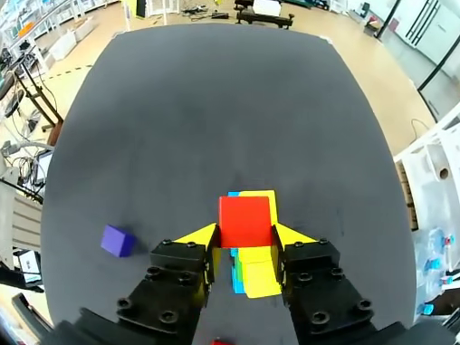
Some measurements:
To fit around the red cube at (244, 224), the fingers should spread 3.1 cm.
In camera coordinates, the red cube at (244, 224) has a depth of 10.9 cm.
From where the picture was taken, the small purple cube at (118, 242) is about 16.2 cm away.
